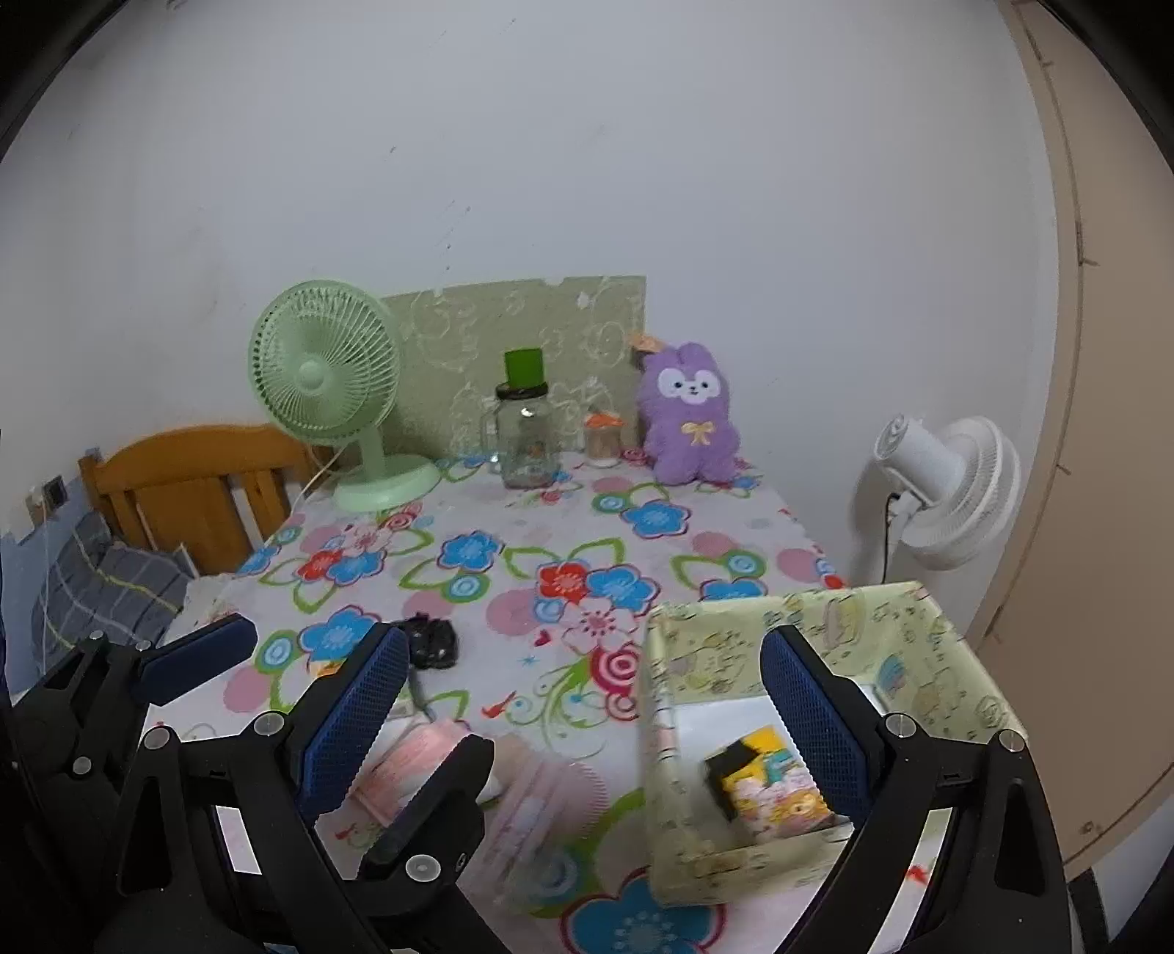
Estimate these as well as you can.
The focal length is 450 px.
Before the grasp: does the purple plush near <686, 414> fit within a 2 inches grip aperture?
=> No
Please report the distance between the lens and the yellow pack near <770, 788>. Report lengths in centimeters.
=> 19.8 centimeters
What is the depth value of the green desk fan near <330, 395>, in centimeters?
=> 47.0 centimeters
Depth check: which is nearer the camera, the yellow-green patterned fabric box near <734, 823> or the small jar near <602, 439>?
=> The yellow-green patterned fabric box
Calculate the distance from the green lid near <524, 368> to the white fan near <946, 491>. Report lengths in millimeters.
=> 696 millimeters
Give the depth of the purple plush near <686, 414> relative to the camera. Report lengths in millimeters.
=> 600 millimeters
